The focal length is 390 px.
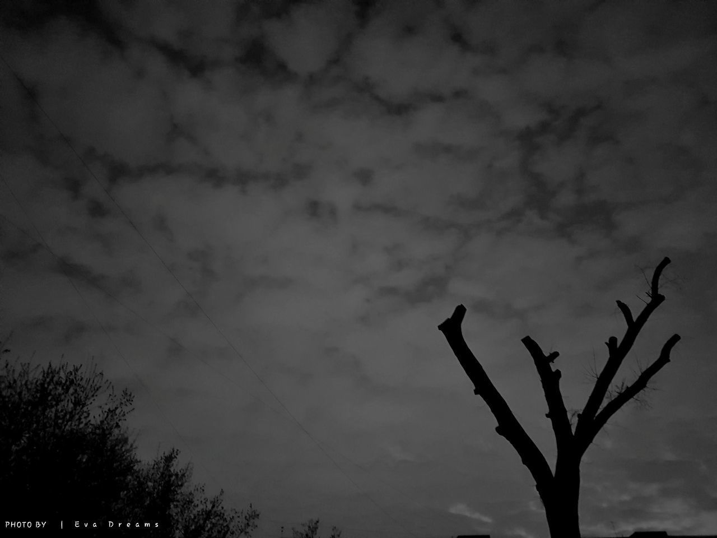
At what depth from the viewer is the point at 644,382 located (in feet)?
21.8

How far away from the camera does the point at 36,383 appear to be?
23.4m

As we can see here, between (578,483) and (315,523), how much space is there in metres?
67.6

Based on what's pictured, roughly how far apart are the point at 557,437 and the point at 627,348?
208cm

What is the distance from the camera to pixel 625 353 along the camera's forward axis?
21.5 feet

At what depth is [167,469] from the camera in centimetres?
3928

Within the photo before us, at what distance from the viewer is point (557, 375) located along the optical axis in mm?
6168

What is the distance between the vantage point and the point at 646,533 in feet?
20.4

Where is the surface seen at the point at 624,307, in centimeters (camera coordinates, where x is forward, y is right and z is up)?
(704, 482, -69)

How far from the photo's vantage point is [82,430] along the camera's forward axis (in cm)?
2389

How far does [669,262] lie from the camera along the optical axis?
749 centimetres

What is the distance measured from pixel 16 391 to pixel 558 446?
2928 cm

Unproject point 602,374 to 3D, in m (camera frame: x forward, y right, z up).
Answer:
(6.30, 3.95, -1.70)

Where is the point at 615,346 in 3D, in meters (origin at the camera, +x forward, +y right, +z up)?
(6.68, 4.42, -1.32)

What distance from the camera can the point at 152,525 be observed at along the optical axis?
34.4m

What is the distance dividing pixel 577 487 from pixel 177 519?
155ft
